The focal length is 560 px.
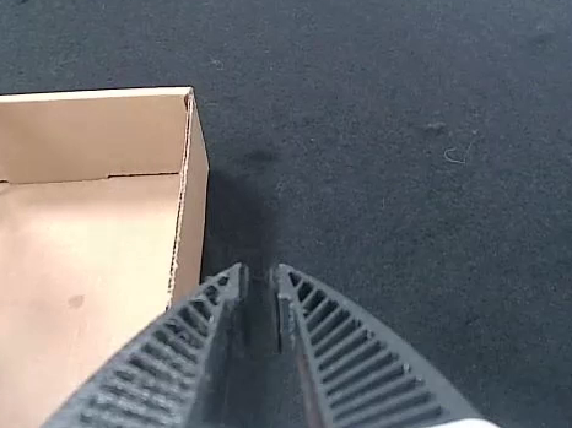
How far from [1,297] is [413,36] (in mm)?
246

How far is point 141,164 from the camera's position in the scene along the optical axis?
0.259 metres

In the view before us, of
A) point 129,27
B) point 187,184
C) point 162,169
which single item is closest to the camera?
point 187,184

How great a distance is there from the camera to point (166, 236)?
0.245 metres

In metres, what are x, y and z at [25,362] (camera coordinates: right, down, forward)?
(-0.100, 0.057, 0.218)

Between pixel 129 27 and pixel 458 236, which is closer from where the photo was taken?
pixel 458 236

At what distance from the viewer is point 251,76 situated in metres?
0.303

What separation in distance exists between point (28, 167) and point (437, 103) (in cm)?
20.0

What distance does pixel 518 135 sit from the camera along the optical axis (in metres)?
0.264

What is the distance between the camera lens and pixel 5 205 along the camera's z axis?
262 millimetres

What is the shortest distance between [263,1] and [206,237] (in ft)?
0.568

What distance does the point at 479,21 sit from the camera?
31.5 centimetres

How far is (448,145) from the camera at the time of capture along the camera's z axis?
26.4 cm

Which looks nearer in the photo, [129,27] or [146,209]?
[146,209]

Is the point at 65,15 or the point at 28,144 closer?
the point at 28,144

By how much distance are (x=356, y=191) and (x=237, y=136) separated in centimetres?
6.8

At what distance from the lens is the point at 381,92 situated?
0.288m

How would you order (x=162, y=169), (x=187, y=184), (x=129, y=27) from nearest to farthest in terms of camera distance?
(x=187, y=184) → (x=162, y=169) → (x=129, y=27)

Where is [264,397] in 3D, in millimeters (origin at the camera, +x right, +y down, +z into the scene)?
(-8, 66, 203)

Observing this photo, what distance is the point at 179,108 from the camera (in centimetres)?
22.7

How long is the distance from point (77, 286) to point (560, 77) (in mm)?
253

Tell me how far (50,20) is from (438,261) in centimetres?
27.8

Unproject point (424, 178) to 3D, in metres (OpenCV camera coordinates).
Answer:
(0.063, -0.016, 0.254)
